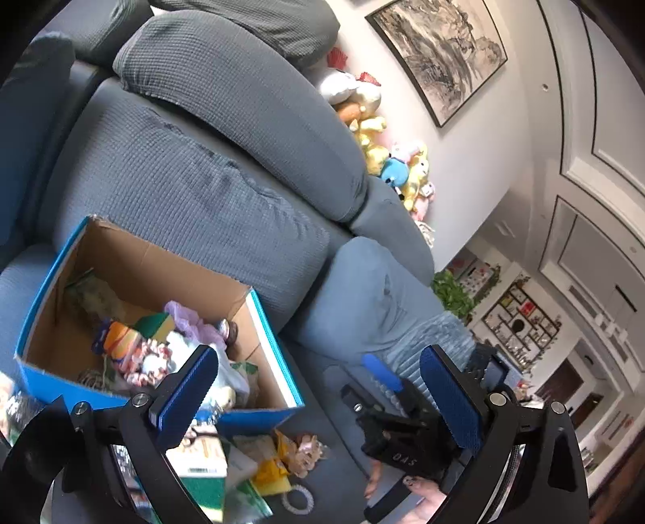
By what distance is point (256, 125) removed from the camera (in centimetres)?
40.1

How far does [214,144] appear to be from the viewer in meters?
0.40

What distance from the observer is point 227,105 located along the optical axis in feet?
1.15

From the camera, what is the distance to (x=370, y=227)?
2.294ft

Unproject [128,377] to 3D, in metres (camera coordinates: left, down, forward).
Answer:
(0.198, 0.106, 0.186)

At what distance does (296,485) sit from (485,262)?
443.6 centimetres

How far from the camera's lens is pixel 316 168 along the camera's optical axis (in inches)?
20.18

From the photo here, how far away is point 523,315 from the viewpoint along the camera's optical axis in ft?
10.11

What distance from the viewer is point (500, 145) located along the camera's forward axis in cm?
109.1

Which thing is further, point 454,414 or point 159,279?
point 159,279

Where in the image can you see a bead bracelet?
(298, 498)

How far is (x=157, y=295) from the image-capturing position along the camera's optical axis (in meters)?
0.34

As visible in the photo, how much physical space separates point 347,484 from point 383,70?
1.13 m

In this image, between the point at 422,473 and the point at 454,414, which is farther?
the point at 422,473

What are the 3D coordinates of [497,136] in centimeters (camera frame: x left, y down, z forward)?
(-105.7, -82.9, 102.7)

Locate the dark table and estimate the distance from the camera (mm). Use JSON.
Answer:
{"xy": [331, 435], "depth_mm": 442}

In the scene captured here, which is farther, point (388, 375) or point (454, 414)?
point (388, 375)

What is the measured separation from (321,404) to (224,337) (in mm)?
292

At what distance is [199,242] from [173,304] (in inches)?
4.06
